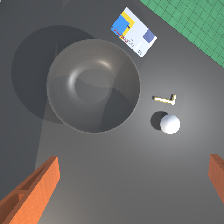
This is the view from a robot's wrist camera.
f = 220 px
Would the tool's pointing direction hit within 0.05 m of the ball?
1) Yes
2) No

2) No

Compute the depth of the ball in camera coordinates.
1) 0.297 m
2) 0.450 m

2) 0.450 m

